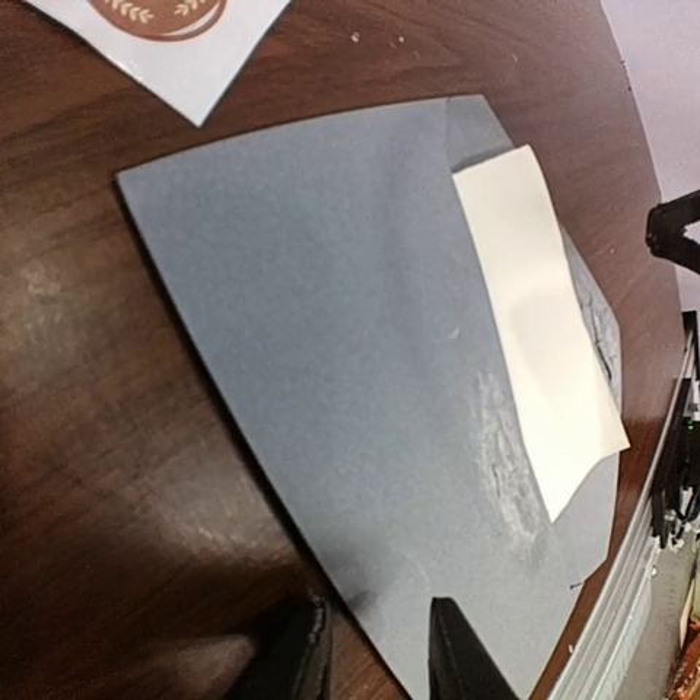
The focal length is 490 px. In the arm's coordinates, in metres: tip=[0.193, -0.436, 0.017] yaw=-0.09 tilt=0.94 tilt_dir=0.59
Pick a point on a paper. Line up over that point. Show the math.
Paper: at (568, 411)
Spot straight below the gripper: (346, 608)
Error right in the picture ≈ 0.115 m
Error up in the picture ≈ 0.045 m
Picture right, in the arm's axes = (cos(yaw), sin(yaw)) = (cos(-0.09), sin(-0.09)) = (0.996, -0.090)
Picture up, in the arm's axes = (-sin(yaw), cos(yaw)) = (0.090, 0.996)
Move = error right × picture right + error up × picture up = 0.115 × (0.996, -0.090) + 0.045 × (0.090, 0.996) = (0.119, 0.034) m
Goal = tip + move = (0.193, -0.436) + (0.119, 0.034) = (0.312, -0.402) m
Distance to move = √(0.119² + 0.034²) = 0.124 m
Already lined up (within 0.02 m)? 0.124 ≥ 0.02, so no
